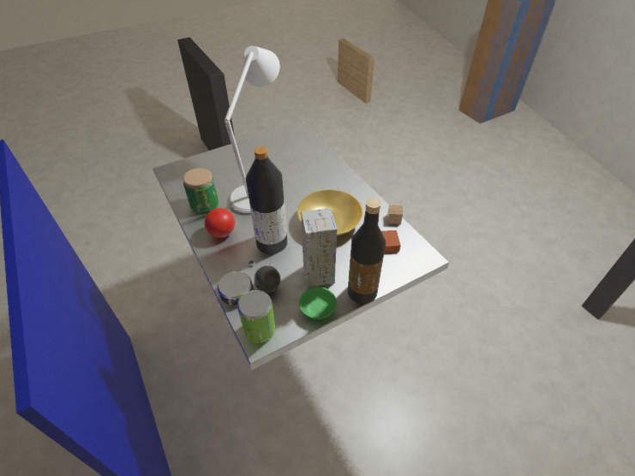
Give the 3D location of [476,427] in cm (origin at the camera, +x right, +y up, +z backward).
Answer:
(61.9, -73.8, -164.8)

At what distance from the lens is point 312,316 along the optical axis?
100.3cm

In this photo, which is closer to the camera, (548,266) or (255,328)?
(255,328)

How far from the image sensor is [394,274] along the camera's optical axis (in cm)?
109.9

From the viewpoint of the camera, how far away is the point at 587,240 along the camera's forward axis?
232.0cm

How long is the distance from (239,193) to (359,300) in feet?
1.706

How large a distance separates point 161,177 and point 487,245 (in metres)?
1.724

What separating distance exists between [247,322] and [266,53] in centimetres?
72.5

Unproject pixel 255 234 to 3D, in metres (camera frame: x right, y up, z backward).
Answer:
(-0.165, 0.010, -1.118)

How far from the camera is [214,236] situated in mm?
1170

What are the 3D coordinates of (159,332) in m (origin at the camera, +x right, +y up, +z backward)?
(-0.726, -0.435, -1.937)

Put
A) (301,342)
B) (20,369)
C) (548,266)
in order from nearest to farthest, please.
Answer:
1. (20,369)
2. (301,342)
3. (548,266)

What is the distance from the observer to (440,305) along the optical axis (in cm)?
203.4

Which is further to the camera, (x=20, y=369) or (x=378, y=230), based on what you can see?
(x=378, y=230)

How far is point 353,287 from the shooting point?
100.6 cm

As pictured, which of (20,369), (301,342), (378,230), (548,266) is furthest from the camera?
(548,266)

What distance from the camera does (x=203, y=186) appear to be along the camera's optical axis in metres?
1.191

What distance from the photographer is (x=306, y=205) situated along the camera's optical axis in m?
1.241

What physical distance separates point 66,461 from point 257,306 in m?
1.248

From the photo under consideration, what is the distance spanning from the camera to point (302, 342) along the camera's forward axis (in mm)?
989

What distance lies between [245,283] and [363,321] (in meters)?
1.053

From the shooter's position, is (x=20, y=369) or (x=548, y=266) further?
(x=548, y=266)

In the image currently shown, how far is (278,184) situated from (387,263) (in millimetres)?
365
